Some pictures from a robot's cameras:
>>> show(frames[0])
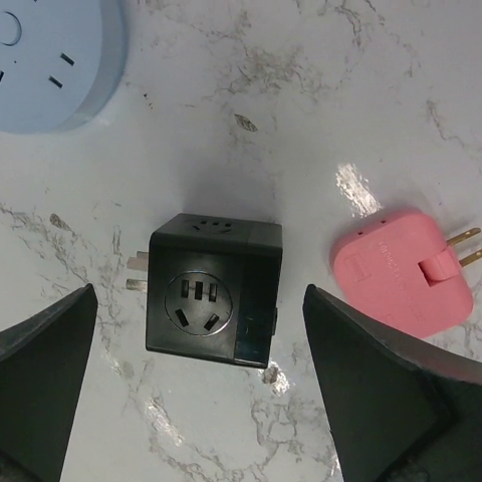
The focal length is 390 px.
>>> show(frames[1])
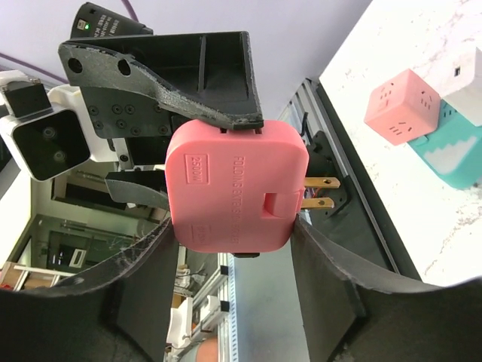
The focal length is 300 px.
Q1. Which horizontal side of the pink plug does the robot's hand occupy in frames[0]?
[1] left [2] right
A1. [1] left

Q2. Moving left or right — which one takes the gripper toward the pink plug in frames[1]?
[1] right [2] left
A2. [1] right

